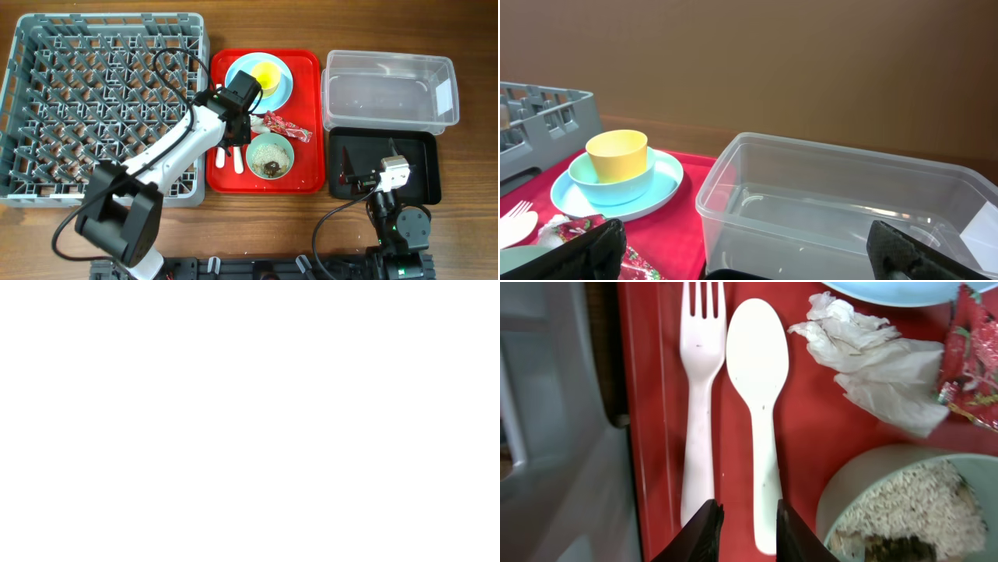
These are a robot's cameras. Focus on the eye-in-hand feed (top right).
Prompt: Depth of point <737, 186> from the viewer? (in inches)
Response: Roughly 15.4 inches

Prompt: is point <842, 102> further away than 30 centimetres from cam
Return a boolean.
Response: True

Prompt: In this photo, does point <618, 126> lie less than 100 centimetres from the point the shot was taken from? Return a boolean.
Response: True

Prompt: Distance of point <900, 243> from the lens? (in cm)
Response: Roughly 7.6 centimetres

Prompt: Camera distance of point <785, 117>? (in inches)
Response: Roughly 23.6 inches

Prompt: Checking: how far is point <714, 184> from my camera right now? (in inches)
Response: Roughly 10.5 inches

